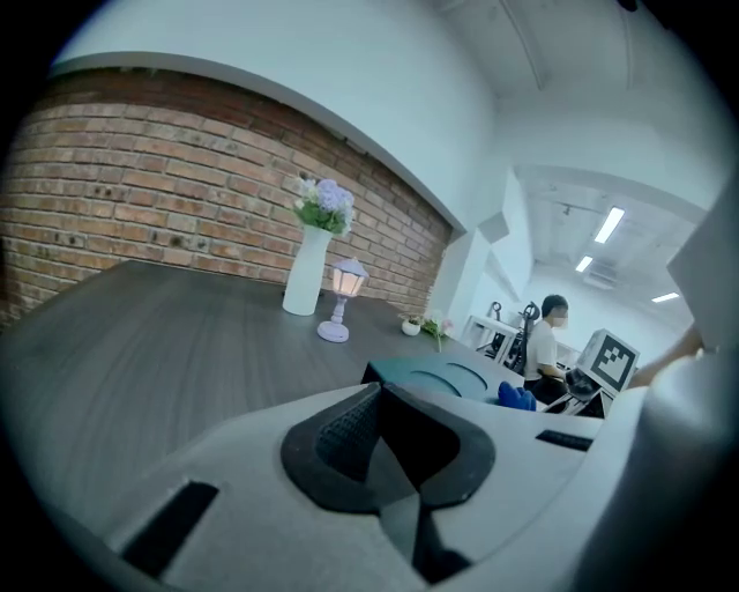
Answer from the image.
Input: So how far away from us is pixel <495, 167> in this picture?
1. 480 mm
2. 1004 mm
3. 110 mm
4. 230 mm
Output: 2
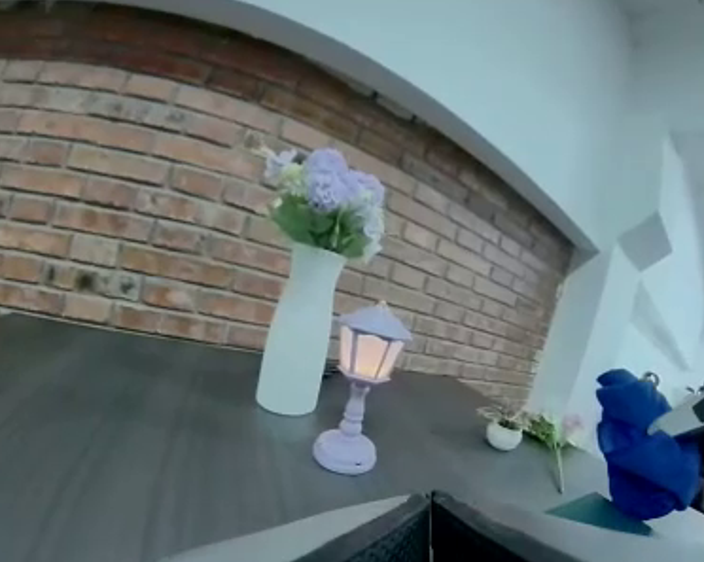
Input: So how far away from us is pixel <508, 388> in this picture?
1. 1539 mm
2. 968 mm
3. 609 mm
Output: 2
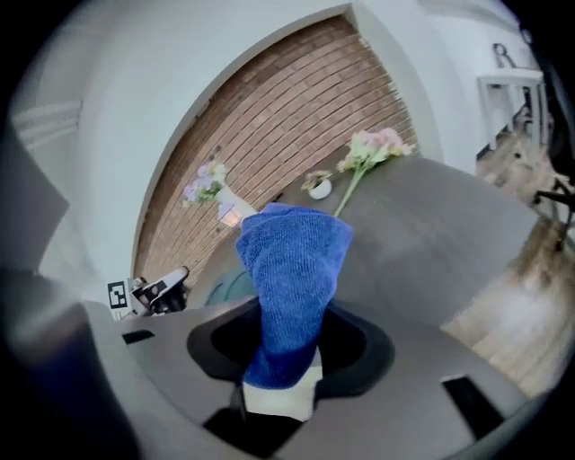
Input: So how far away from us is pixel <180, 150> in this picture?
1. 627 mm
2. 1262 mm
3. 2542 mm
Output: 1
